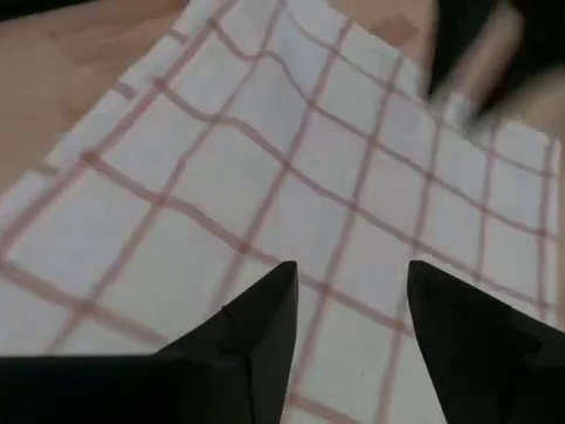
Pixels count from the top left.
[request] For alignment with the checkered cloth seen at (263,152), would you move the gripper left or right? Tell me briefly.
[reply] From what I can see, left.
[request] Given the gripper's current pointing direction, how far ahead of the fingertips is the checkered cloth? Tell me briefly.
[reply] Approximately 16.8 cm.
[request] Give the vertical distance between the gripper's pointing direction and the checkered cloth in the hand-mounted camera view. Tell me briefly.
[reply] Should be 0.6 cm up.
